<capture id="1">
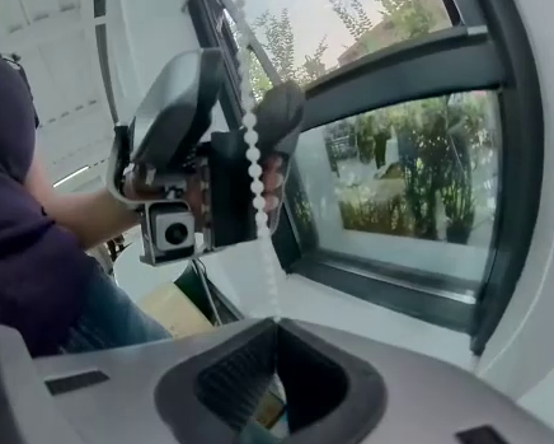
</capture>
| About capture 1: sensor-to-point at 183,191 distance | 14.9 cm |
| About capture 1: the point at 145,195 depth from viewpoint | 13.7 cm |
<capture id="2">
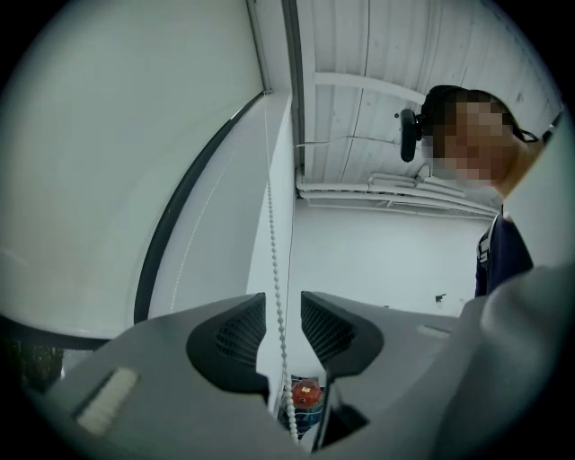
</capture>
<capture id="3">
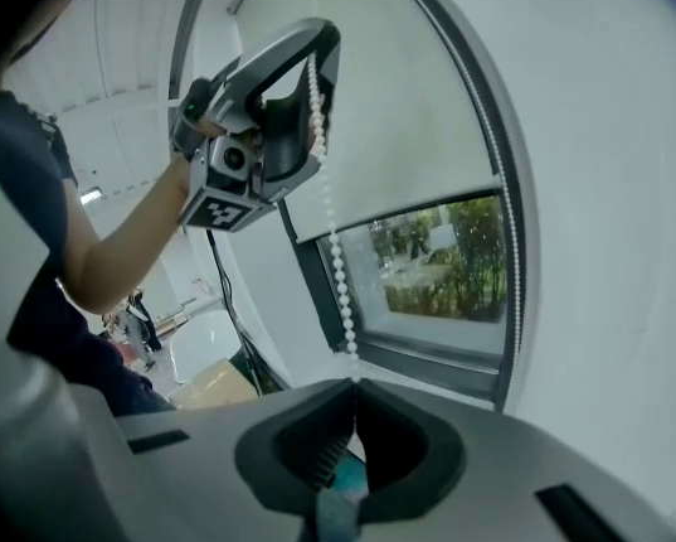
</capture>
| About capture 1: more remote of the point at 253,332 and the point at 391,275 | the point at 391,275 |
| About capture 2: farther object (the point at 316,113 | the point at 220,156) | the point at 316,113 |
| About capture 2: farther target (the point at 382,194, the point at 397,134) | the point at 382,194 |
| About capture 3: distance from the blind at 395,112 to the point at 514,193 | 29.6 cm |
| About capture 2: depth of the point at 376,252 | 171.3 cm |
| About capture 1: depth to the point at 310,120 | 45.4 cm |
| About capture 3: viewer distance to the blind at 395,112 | 34.1 cm |
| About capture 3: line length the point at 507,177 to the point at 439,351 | 65.7 cm |
